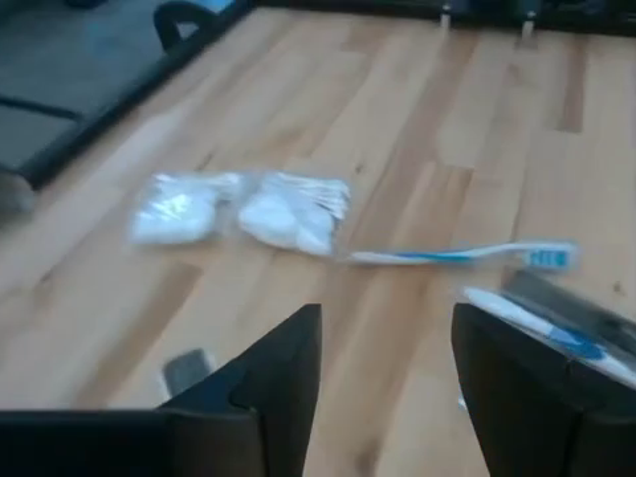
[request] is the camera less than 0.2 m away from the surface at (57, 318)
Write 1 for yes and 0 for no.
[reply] 0
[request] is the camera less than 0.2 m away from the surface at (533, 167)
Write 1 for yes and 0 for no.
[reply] 0
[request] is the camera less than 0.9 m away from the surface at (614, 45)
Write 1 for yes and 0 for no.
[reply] 1
